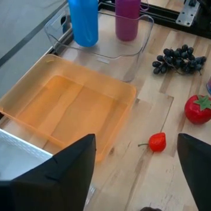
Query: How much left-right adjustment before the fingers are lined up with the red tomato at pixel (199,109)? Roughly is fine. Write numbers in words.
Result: sixteen centimetres to the right
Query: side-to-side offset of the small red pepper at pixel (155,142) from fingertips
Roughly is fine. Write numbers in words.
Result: six centimetres to the right
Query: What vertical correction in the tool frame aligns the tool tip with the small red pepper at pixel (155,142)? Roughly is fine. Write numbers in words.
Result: fifteen centimetres down
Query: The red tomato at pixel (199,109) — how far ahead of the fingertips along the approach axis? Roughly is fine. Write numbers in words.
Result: twenty-nine centimetres
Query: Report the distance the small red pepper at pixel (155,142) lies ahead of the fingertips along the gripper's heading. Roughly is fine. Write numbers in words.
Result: twenty-five centimetres
